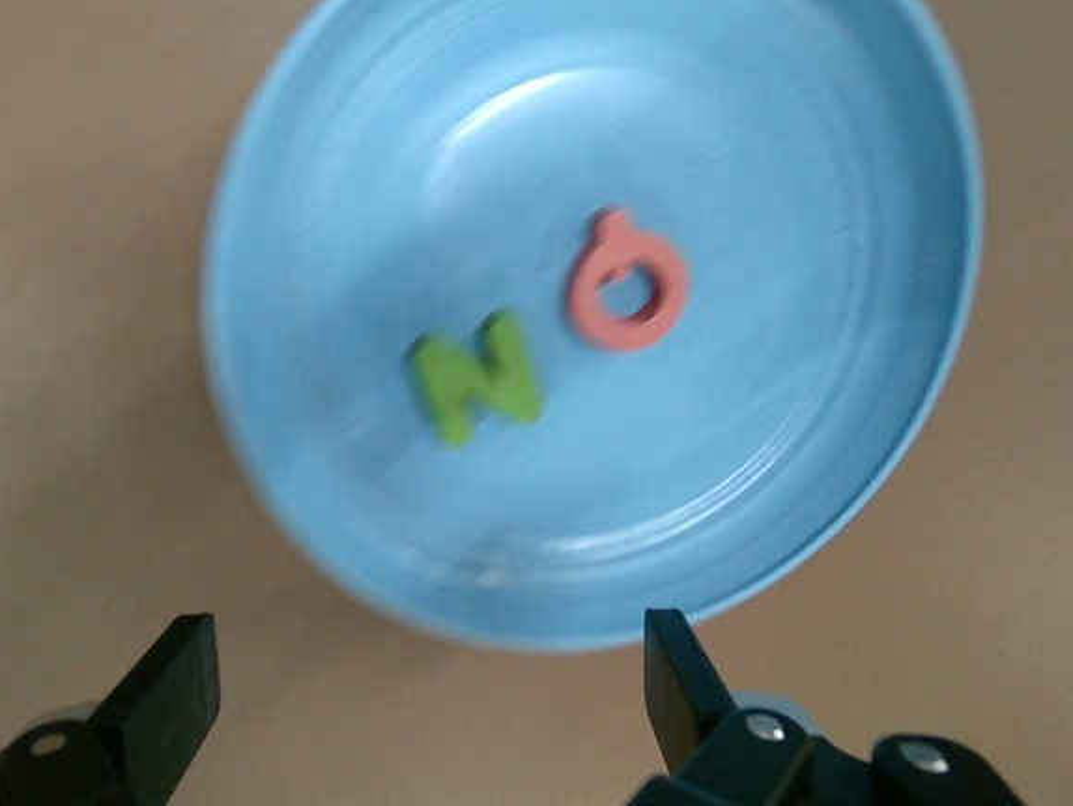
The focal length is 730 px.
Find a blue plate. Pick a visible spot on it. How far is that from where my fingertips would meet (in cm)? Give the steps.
Where the fingertips would meet: pixel (431, 623), depth ≈ 16.4 cm
Blue plate: pixel (344, 191), depth ≈ 17.8 cm
Ahead = object depth − fingertip depth = 17.8 − 16.4 = 1.4 cm
Right of the fingertips ≈ -2.2 cm
Down from the fingertips ≈ -10.1 cm
Straight-line distance = √(ahead² + right² + down²) = √(1.4² + (-2.2)² + (-10.1)²) = 10.4 cm
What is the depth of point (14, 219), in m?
0.17
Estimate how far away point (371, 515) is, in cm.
19.9
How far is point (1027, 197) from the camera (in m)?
0.22
